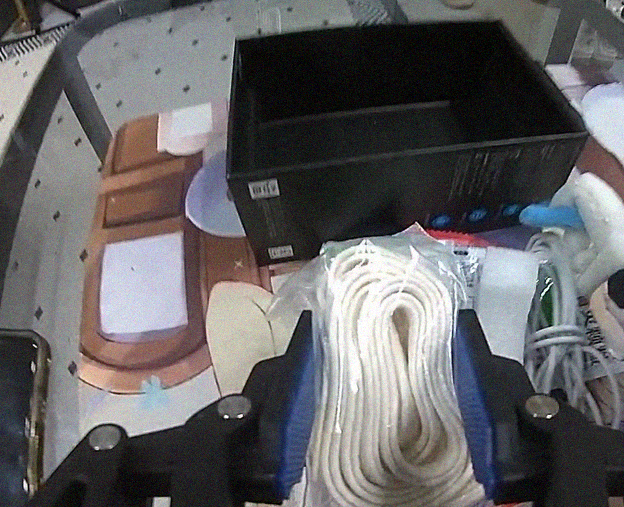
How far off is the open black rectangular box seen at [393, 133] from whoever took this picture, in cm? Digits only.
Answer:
29.1
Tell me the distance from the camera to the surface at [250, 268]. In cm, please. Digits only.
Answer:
24.7
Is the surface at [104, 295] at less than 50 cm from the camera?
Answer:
yes
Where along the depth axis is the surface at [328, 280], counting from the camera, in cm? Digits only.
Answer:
11.9
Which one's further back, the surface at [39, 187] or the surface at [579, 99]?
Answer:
surface at [39, 187]
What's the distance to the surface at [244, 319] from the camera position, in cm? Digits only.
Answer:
23.1
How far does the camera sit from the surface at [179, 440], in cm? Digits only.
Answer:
7.3
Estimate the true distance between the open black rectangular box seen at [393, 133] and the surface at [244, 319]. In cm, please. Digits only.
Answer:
15.9
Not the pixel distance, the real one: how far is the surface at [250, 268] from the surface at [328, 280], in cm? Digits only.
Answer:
13.4
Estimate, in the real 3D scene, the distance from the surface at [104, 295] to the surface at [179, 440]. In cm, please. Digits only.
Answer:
19.9
